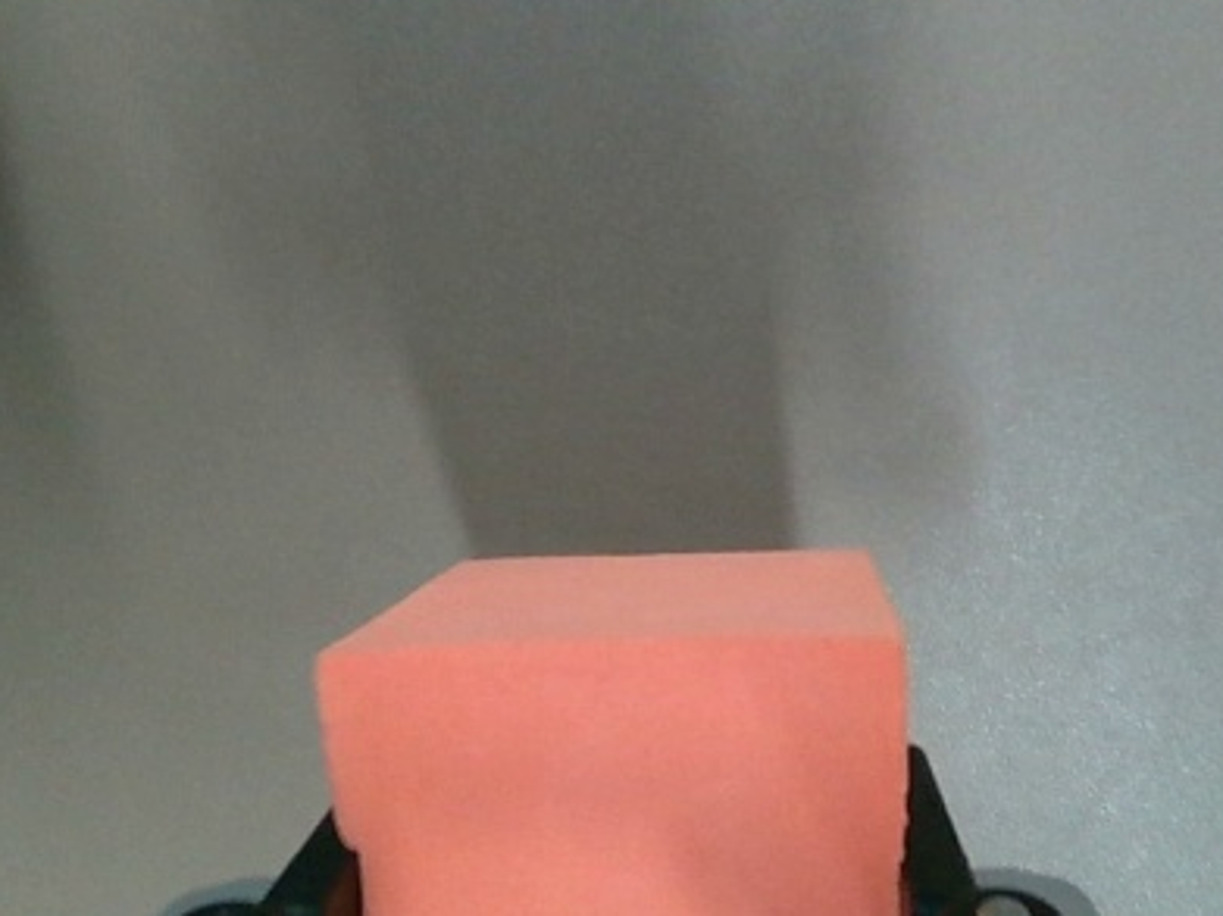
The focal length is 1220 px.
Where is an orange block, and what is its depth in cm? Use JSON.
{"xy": [617, 773], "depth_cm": 12.1}
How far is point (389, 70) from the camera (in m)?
0.244
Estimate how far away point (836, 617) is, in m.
0.129
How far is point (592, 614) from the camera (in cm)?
13.5
